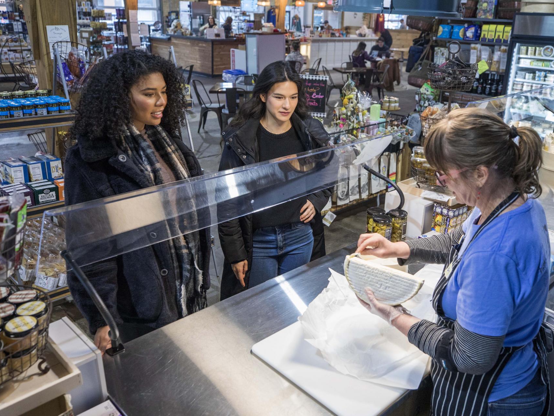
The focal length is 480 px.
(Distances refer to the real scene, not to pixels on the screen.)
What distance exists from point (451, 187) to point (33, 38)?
13.8ft

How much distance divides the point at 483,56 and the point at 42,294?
7.63 meters

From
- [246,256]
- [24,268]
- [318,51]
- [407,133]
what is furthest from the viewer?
[318,51]

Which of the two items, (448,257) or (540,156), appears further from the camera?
(448,257)

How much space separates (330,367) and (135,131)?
1.15 m

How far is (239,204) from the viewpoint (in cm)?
162

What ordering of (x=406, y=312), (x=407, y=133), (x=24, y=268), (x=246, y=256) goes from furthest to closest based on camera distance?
(x=407, y=133) → (x=24, y=268) → (x=246, y=256) → (x=406, y=312)

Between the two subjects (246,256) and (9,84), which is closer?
(246,256)

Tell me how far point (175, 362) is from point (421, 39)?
9.50 metres

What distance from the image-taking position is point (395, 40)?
66.8 feet

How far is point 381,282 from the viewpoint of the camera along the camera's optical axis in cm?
142

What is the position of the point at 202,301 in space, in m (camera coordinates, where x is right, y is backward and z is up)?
(-0.33, -2.11, -0.41)

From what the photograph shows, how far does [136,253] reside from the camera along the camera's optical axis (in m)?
1.73

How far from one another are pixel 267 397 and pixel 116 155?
3.25 feet

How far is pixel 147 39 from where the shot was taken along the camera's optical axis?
52.6ft

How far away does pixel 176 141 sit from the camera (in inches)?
80.9

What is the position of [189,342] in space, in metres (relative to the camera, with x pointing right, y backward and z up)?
(-0.29, -1.60, -0.45)

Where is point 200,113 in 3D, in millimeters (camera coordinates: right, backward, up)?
(-1430, -8905, 1765)

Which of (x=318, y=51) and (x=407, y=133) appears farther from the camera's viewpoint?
(x=318, y=51)

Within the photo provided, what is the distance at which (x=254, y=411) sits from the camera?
133 centimetres

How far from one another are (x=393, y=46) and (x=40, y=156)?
19.2m

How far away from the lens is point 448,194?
2426 millimetres

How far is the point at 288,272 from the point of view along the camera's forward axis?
6.74 feet
